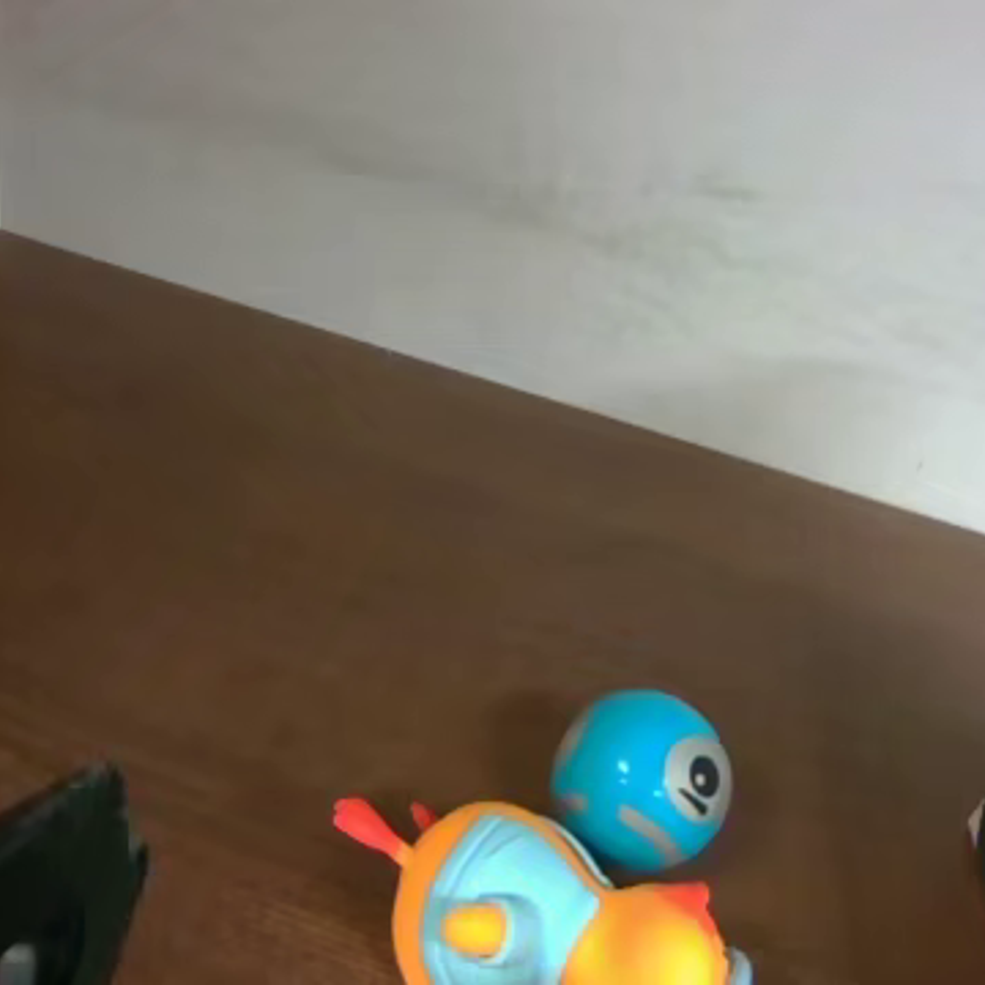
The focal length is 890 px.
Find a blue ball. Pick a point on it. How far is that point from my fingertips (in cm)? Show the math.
Where the fingertips would meet: pixel (561, 809), depth ≈ 9.5 cm
Blue ball: pixel (641, 764), depth ≈ 27.2 cm
Forward = object depth − fingertip depth = 27.2 − 9.5 = 17.7 cm
Right of the fingertips ≈ 2.3 cm
Down from the fingertips ≈ 4.9 cm
Distance = √(forward² + right² + down²) = √(17.7² + 2.3² + 4.9²) = 18.5 cm
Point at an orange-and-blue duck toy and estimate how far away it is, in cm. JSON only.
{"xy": [515, 917], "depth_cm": 22.0}
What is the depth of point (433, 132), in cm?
58.3
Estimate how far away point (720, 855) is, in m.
0.32
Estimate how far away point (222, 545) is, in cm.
40.2
